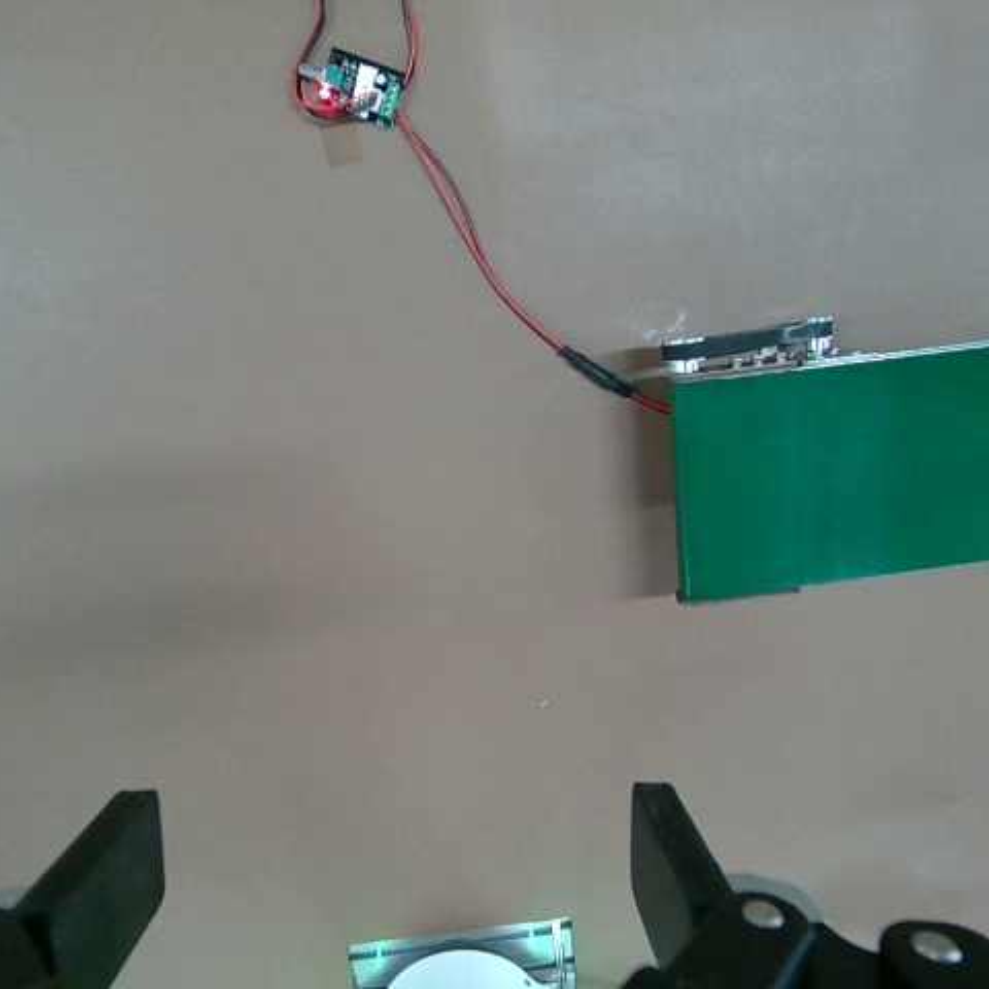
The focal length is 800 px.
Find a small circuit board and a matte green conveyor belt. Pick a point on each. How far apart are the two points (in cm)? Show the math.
Small circuit board: at (369, 87), depth ≈ 50.7 cm
Matte green conveyor belt: at (837, 468), depth ≈ 52.2 cm
Difference across the image ≈ 39.1 cm
Depth difference = 52.2 - 50.7 = 1.5 cm
Straight-line distance = √(difference across the image² + depth difference²) = √(39.1² + 1.5²) = 39.1 cm
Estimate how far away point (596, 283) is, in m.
0.55
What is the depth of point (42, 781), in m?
0.64
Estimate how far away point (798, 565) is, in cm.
53.7
